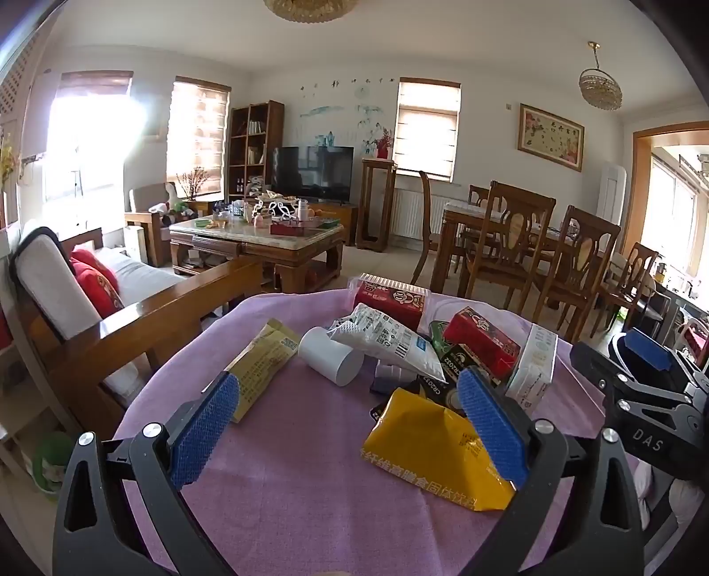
**Could you figure out which of the spot at pixel 450,204 and the white plastic bag at 390,341 is farther away?
[A] the white plastic bag at 390,341
[B] the spot at pixel 450,204**
B

**whether the tan wrapper at 262,363 is farther from the viewer than the purple cloth at 288,479
[A] No
[B] Yes**
B

**Find the depth of the white paper cup at 330,361.
[A] 22.6cm
[B] 11.9cm
[C] 6.2cm**
A

**Along the viewing direction, how far away is the coffee table at 257,239?
[A] 283.9cm
[B] 170.4cm**
B

**Give the 3D distance separating the coffee table at 257,239 and the white plastic bag at 390,341.
[A] 166.4cm
[B] 578.4cm
[C] 310.3cm**
A

